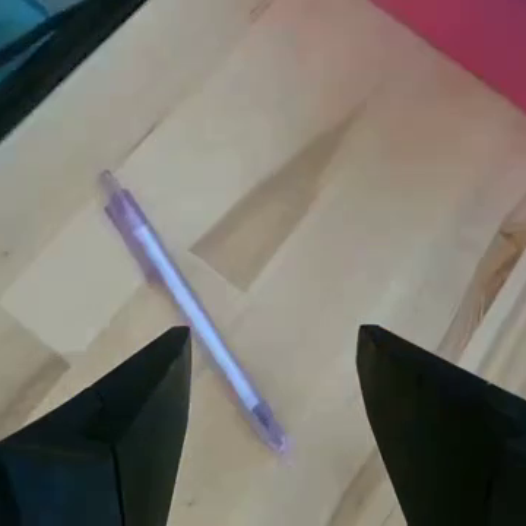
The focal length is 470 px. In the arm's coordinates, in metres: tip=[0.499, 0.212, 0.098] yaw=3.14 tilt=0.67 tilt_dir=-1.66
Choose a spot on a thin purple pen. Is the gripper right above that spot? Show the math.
Thin purple pen: at (190, 314)
Spot straight below the gripper: (245, 375)
Error right in the image ≈ -0.023 m
Error up in the image ≈ 0.026 m
Image right, in the arm's axes = (cos(yaw), sin(yaw)) = (cos(3.14), sin(3.14)) = (-1.000, 0.002)
Image up, in the arm's axes = (-sin(yaw), cos(yaw)) = (-0.002, -1.000)
Move = error right × image right + error up × image up = -0.023 × (-1.000, 0.002) + 0.026 × (-0.002, -1.000) = (0.023, -0.026) m
New position = tip + move = (0.499, 0.212) + (0.023, -0.026) = (0.522, 0.186) m
Distance to move = √(0.023² + (-0.026)²) = 0.035 m
Lined up (within 0.02 m)? 0.035 ≥ 0.02, so no
